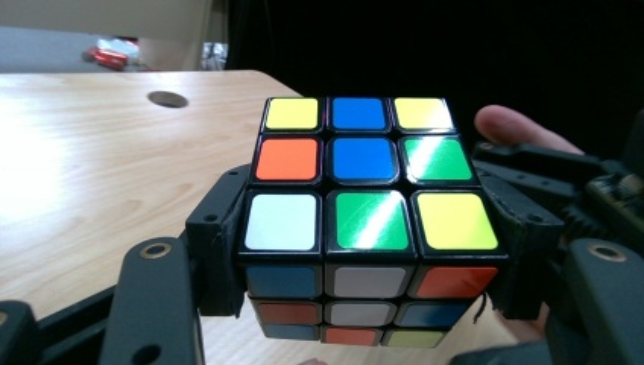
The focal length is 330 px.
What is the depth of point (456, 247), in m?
0.07
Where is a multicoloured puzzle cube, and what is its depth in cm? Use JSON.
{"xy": [372, 256], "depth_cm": 7.5}
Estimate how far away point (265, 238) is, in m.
0.08
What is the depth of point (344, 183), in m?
0.09
